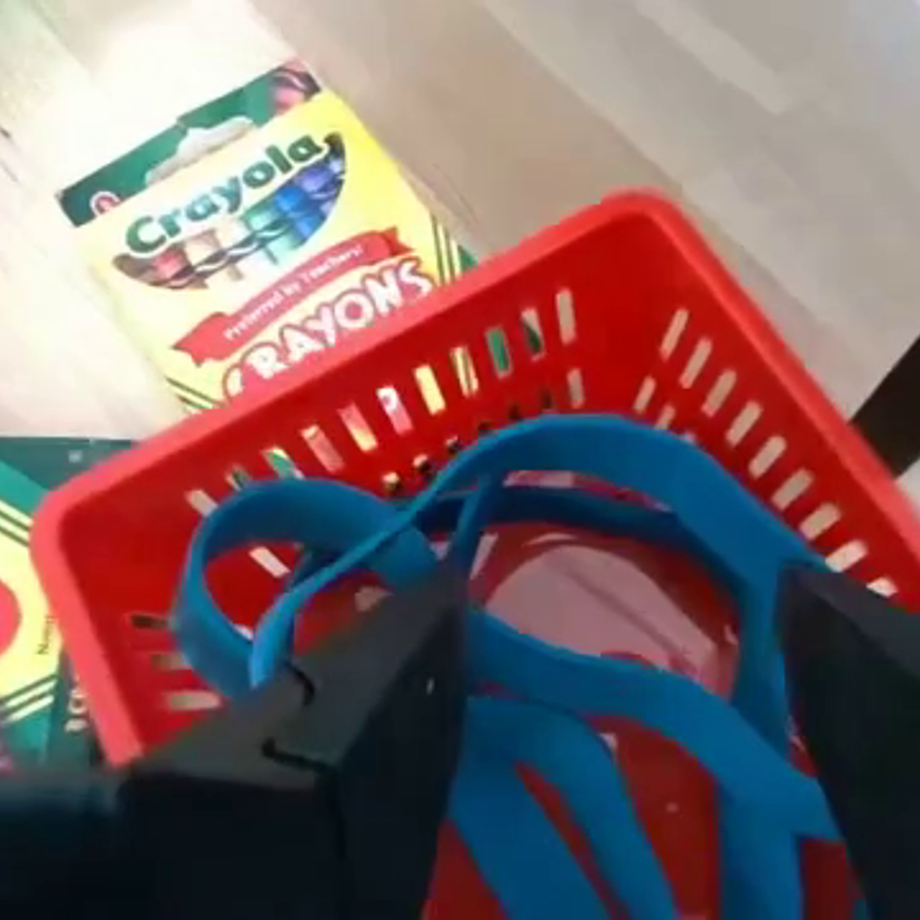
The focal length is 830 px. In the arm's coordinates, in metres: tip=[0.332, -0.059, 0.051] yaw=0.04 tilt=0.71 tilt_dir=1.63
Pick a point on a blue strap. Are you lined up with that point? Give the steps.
Blue strap: at (364, 535)
Spot straight below the gripper: (614, 659)
Error right in the picture ≈ -0.046 m
Error up in the picture ≈ 0.018 m
Picture right, in the arm's axes = (cos(yaw), sin(yaw)) = (cos(0.04), sin(0.04)) = (0.999, 0.040)
Picture up, in the arm's axes = (-sin(yaw), cos(yaw)) = (-0.040, 0.999)
Move = error right * picture right + error up * picture up = -0.046 * (0.999, 0.040) + 0.018 * (-0.040, 0.999) = (-0.047, 0.016) m
Goal = tip + move = (0.332, -0.059) + (-0.047, 0.016) = (0.285, -0.043) m
Length of the move = sqrt((-0.047)^2 + 0.016^2) = 0.050 m
Lined up (within 0.02 m)? 0.050 >= 0.02, so no
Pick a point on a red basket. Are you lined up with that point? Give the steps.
Red basket: at (619, 318)
Spot straight below the gripper: (614, 659)
Error right in the picture ≈ 0.001 m
Error up in the picture ≈ 0.060 m
Picture right, in the arm's axes = (cos(yaw), sin(yaw)) = (cos(0.04), sin(0.04)) = (0.999, 0.040)
Picture up, in the arm's axes = (-sin(yaw), cos(yaw)) = (-0.040, 0.999)
Move = error right * picture right + error up * picture up = 0.001 * (0.999, 0.040) + 0.060 * (-0.040, 0.999) = (-0.001, 0.060) m
Goal = tip + move = (0.332, -0.059) + (-0.001, 0.060) = (0.331, 0.001) m
Length of the move = sqrt((-0.001)^2 + 0.060^2) = 0.060 m
Lined up (within 0.02 m)? 0.060 >= 0.02, so no
